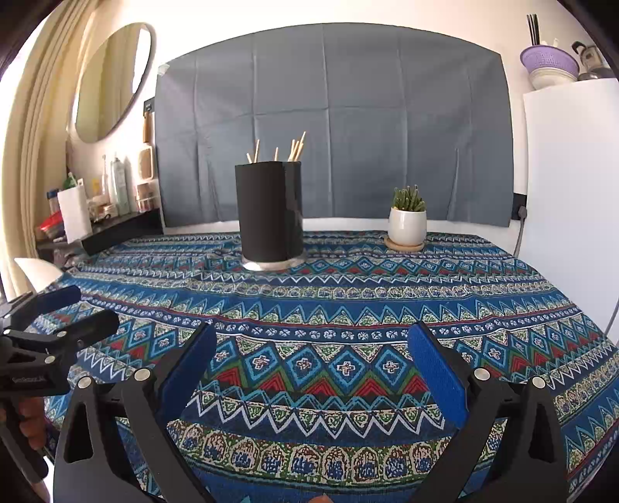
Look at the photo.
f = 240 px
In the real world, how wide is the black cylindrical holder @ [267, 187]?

9.8 cm

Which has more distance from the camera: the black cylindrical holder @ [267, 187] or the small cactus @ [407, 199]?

The small cactus

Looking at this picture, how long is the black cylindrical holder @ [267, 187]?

16.1 cm

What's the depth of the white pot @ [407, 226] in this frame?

40.6 cm

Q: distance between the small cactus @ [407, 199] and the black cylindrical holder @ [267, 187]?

25.7 cm

